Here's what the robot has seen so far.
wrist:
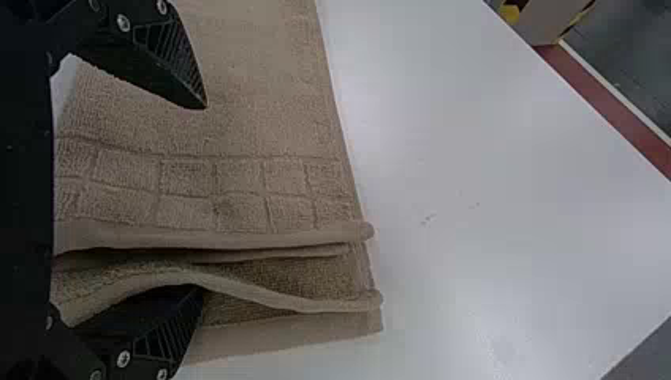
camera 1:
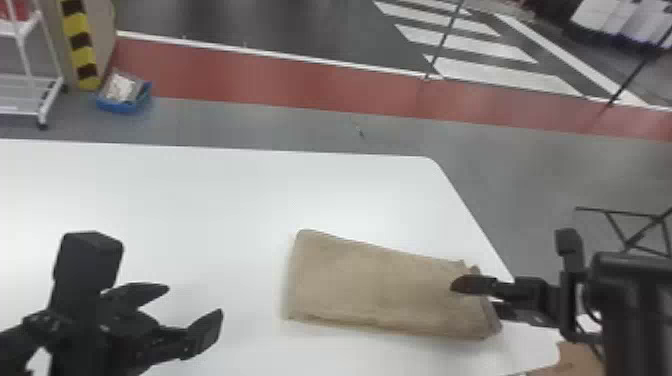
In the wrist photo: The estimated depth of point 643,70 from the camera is 2811 millimetres.
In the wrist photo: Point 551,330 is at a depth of 234 millimetres.
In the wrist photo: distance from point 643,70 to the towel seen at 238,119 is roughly 3744 millimetres
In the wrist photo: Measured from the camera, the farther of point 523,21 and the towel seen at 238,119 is point 523,21.
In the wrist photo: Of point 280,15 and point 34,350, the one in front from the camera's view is point 34,350.
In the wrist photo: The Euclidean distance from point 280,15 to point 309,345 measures 296 millimetres.
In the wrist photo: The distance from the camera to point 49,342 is 98 millimetres.
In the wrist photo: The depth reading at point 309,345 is 186 millimetres.
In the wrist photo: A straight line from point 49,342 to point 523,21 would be 2648 millimetres long.
